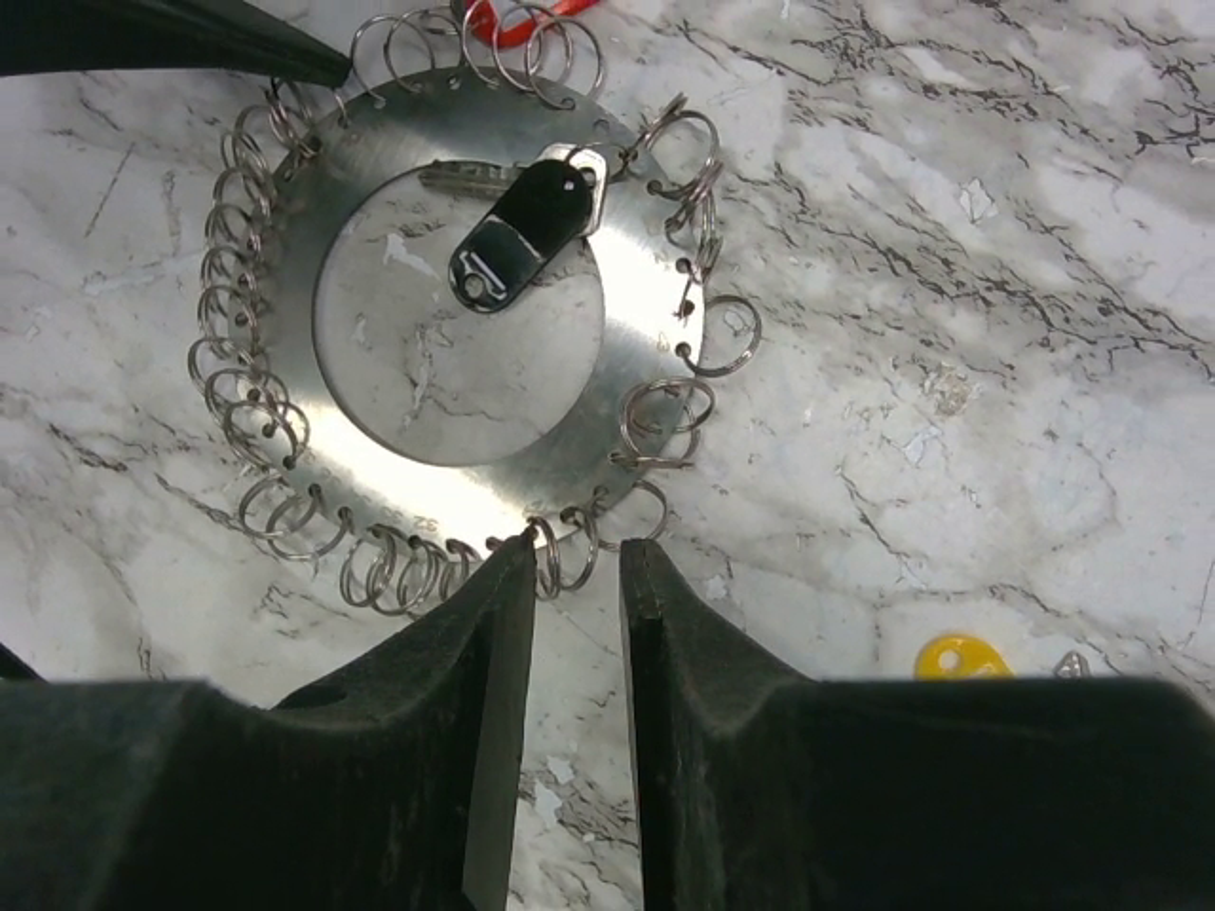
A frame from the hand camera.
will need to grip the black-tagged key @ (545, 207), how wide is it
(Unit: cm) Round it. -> It's about 2 centimetres across.
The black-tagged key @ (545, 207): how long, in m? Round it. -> 0.05 metres or so.
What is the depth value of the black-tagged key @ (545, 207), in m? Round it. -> 0.20 metres, roughly.
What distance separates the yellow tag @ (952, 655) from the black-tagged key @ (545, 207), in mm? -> 161 millimetres
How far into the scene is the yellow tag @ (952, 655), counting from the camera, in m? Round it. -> Estimated at 0.19 metres.
